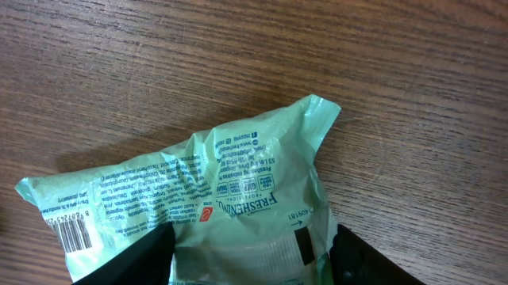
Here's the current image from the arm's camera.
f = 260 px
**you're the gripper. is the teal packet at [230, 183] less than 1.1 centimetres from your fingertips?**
No

